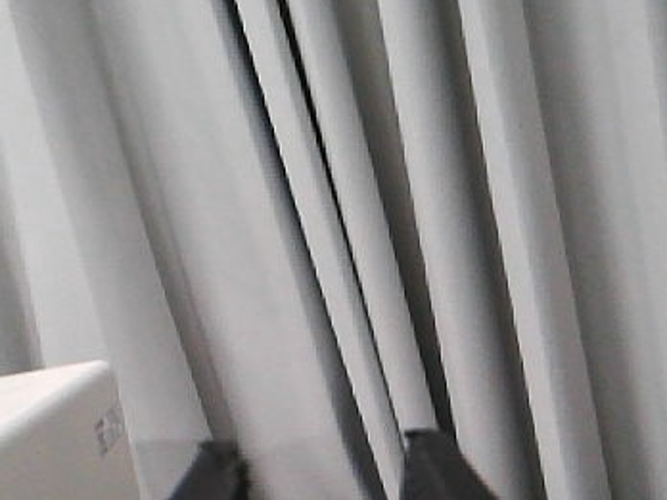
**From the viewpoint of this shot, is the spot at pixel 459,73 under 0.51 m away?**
No

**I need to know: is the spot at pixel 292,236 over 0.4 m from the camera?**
Yes

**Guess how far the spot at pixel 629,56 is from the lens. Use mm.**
716 mm

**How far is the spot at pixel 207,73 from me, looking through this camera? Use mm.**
743 mm

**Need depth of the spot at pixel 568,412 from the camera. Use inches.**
28.1 in

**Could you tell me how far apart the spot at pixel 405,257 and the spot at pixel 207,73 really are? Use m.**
0.215 m

